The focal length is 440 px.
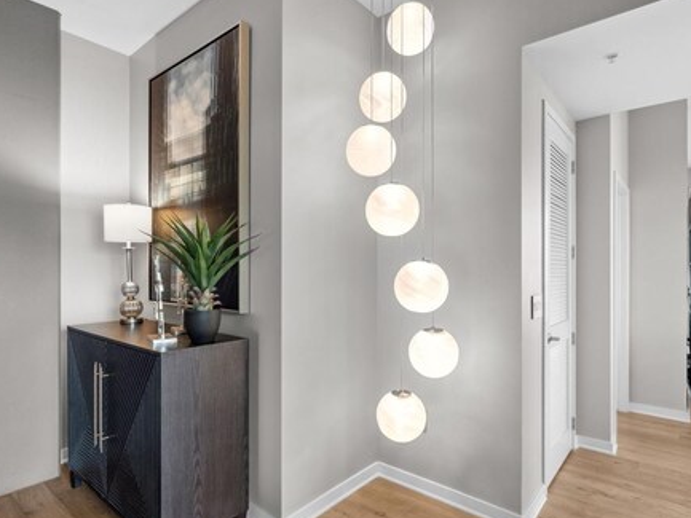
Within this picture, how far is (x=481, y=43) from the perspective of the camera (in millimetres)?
2191

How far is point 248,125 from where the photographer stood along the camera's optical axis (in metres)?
2.15

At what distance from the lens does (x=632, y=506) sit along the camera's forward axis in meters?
2.24

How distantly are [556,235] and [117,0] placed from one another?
9.25ft

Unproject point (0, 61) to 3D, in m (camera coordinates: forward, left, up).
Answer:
(2.36, 1.88, 1.08)

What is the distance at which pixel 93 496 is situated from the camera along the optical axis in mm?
2278

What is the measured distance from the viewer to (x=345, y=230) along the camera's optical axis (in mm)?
2364

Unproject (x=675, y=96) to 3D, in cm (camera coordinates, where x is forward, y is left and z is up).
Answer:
(261, -192, 95)

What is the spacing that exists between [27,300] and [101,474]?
1.06 m

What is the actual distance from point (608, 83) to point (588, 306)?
1.44m

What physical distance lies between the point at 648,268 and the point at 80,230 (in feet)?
14.2

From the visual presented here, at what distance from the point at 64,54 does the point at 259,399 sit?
2447mm

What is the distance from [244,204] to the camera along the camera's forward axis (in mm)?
2140

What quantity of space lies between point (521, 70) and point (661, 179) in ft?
7.80

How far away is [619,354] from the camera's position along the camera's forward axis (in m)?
3.64

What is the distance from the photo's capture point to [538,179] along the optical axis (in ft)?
7.42

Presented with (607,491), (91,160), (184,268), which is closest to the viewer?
(184,268)

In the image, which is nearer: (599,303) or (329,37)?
(329,37)

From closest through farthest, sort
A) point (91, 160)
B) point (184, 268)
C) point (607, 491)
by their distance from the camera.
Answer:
point (184, 268)
point (607, 491)
point (91, 160)

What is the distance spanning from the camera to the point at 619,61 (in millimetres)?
2206

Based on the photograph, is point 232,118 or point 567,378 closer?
point 232,118

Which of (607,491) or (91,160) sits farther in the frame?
(91,160)

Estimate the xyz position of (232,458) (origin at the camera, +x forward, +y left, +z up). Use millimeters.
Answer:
(1923, 508, -891)
